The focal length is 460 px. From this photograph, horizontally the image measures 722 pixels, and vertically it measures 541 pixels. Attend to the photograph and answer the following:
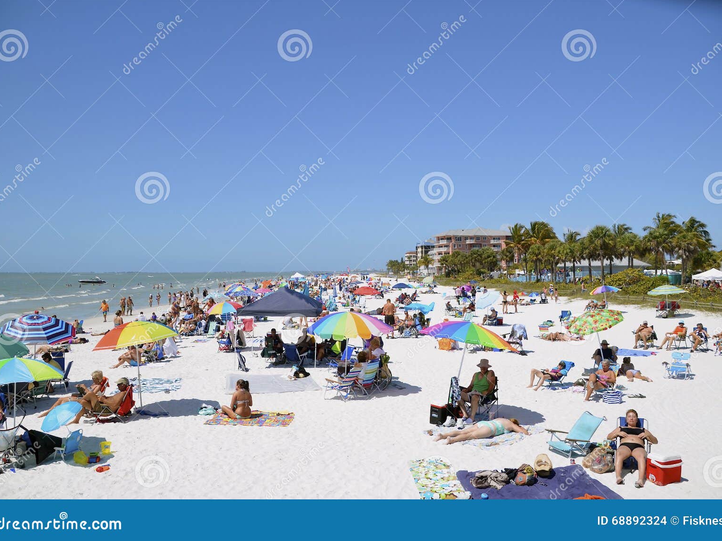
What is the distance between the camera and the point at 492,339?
7.47 meters

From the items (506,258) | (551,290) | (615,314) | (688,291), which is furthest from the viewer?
(506,258)

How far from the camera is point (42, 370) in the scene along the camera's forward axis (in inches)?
253

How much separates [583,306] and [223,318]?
20892 millimetres

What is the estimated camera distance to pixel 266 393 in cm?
946

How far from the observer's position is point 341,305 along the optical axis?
31689 mm

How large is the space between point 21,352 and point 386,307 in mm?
12784

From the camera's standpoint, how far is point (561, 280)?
6340 cm

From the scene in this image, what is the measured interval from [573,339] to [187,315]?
16.9 metres

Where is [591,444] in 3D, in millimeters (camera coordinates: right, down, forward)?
(3072, 2327, 6157)

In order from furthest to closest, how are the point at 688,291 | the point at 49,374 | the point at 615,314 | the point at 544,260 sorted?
the point at 544,260, the point at 688,291, the point at 615,314, the point at 49,374

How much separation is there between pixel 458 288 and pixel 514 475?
36519mm

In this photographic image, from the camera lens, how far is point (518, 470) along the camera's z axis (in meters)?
5.42

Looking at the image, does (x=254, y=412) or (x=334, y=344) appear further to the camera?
(x=334, y=344)

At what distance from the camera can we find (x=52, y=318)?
981cm

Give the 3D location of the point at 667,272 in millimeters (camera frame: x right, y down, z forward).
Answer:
(34834, 260, 52446)

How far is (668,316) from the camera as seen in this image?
19908 mm

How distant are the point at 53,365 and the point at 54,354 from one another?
3.21 ft

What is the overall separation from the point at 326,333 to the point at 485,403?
3.39 metres

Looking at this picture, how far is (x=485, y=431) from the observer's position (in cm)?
670

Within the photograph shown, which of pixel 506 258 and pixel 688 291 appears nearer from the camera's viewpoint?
pixel 688 291

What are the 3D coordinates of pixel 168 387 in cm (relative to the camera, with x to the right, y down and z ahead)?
(-412, 250, 998)

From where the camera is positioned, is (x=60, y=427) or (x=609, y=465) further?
(x=60, y=427)
